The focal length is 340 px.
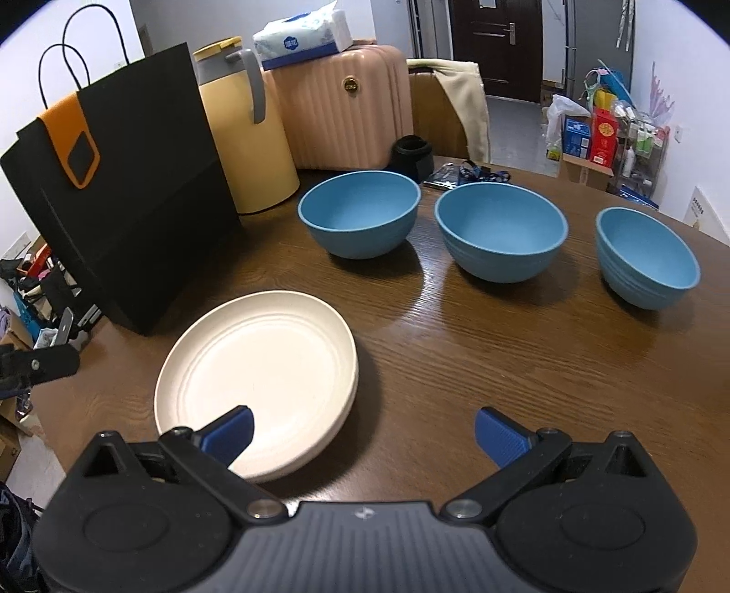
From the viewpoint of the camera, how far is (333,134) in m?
0.526

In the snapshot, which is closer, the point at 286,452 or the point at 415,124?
the point at 286,452

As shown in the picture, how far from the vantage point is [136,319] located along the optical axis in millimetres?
380

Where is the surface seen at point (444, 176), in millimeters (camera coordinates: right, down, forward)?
(132, -259, 527)

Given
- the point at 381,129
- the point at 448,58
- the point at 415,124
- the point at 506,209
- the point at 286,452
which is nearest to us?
the point at 286,452

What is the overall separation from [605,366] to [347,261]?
33.1 centimetres

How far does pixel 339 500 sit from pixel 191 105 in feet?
1.659

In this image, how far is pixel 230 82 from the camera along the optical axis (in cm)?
38.4

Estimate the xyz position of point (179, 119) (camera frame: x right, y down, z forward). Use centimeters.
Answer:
(-25.0, -28.2, 34.0)

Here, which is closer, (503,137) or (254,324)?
(254,324)

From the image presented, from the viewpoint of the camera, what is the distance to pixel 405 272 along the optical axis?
1.321 feet

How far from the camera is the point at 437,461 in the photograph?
0.848 feet

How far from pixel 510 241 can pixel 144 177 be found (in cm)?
47.4

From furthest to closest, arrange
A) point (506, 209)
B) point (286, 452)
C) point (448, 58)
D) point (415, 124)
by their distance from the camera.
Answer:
1. point (448, 58)
2. point (415, 124)
3. point (506, 209)
4. point (286, 452)

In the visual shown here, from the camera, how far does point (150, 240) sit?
372 millimetres

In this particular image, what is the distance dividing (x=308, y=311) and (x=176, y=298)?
24.0cm

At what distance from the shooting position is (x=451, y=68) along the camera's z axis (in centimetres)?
57.7

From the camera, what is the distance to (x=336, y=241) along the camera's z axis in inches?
14.56

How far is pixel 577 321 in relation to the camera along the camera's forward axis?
1.054 feet

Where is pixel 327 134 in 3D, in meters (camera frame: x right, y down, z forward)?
(-0.069, -0.346, 0.531)

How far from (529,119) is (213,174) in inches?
151.32

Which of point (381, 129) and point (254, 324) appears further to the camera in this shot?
point (381, 129)

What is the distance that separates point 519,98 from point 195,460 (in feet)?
16.425
